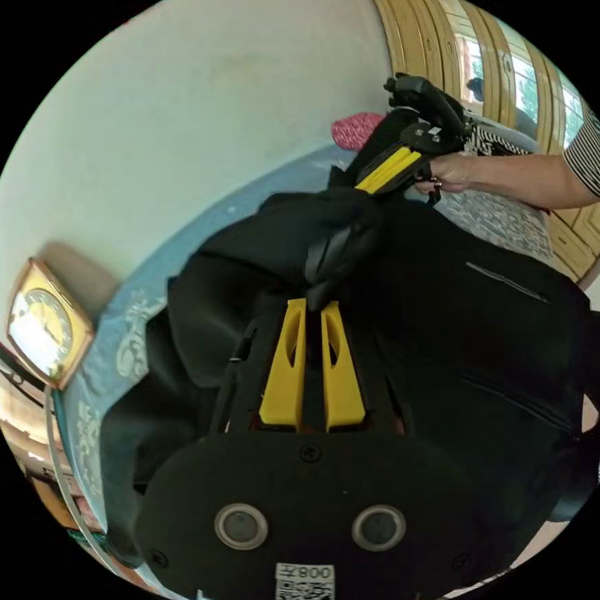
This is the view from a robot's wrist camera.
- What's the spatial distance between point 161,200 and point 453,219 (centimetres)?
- Approximately 84.0 centimetres
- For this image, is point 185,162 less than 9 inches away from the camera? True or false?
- False
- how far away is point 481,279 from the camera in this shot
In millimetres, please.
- Approximately 241 millimetres
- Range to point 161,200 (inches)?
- Approximately 19.3 inches
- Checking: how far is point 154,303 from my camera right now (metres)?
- Approximately 0.393 metres
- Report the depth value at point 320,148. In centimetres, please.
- Approximately 75.9 centimetres
